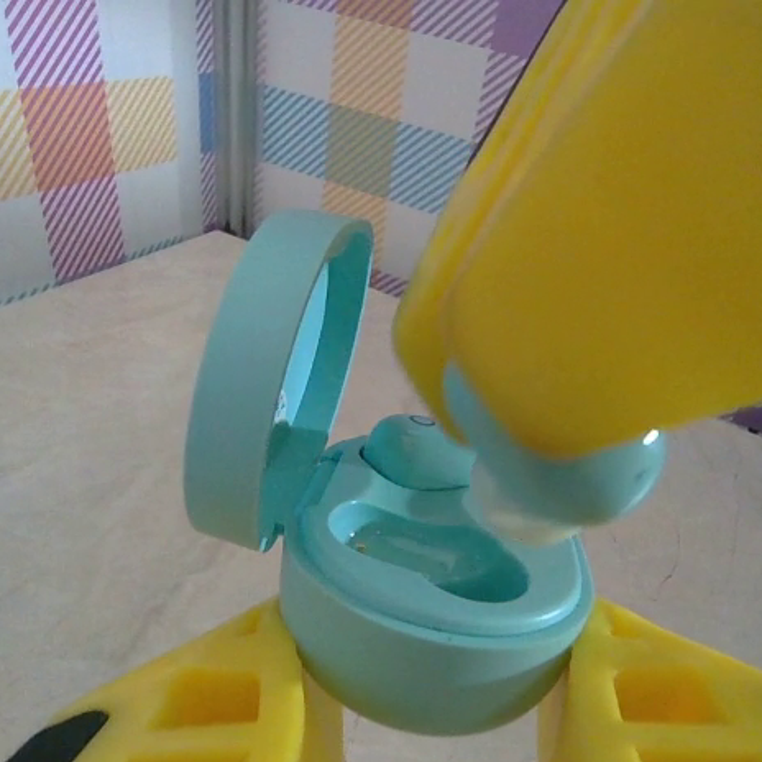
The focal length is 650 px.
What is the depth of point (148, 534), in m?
0.386
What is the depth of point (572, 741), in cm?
6.1
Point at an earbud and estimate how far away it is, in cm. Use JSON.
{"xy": [408, 450], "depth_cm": 9.6}
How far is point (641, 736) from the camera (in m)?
0.056
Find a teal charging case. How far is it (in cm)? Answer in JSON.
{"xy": [437, 624], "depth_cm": 6.5}
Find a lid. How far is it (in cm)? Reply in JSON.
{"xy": [281, 344], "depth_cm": 6.4}
